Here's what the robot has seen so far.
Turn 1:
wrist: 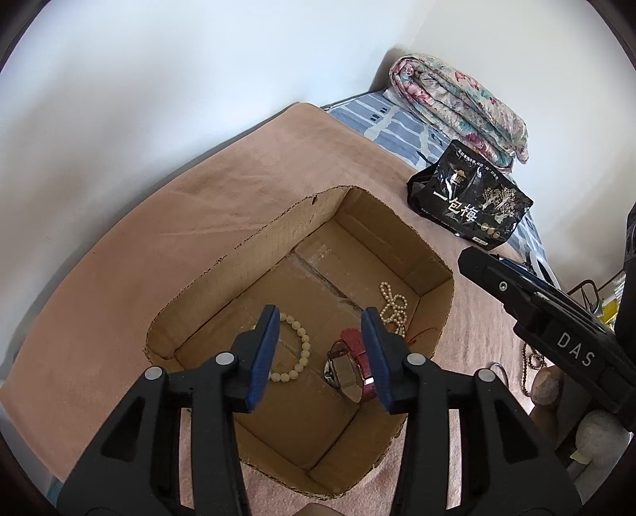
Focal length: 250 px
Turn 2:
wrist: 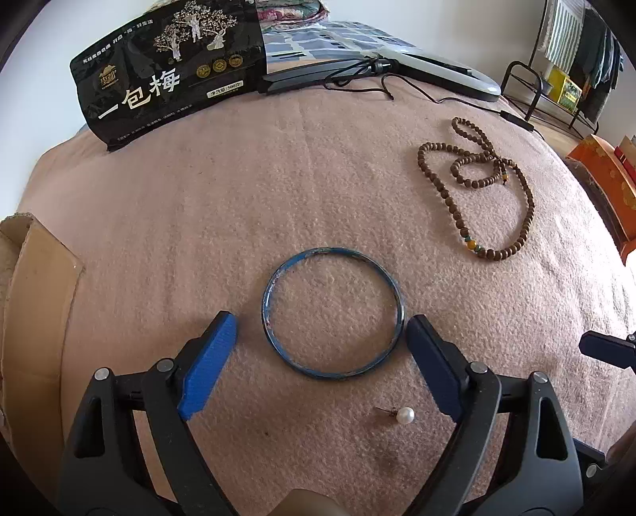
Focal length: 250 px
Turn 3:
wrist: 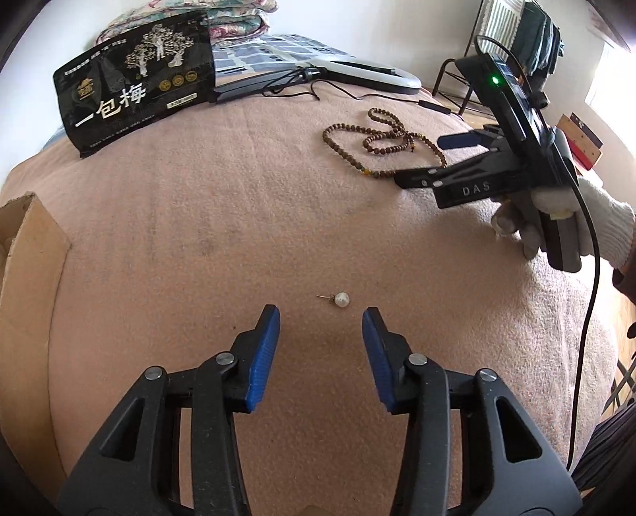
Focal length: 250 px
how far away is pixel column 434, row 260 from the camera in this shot 0.166 m
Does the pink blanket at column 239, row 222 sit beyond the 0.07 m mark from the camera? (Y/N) Y
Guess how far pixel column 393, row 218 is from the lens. 0.184 m
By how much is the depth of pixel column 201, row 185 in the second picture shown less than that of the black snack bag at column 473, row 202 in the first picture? 0.208 m
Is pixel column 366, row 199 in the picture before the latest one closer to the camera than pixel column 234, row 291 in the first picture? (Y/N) Y
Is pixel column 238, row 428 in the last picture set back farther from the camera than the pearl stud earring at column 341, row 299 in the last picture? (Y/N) N
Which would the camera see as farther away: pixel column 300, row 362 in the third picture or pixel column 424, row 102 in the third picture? pixel column 424, row 102 in the third picture
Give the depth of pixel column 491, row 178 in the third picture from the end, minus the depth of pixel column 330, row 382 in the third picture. 0.218 m
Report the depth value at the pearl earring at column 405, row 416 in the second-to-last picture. 0.085 m
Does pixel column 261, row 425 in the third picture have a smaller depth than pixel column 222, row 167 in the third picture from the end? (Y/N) Y
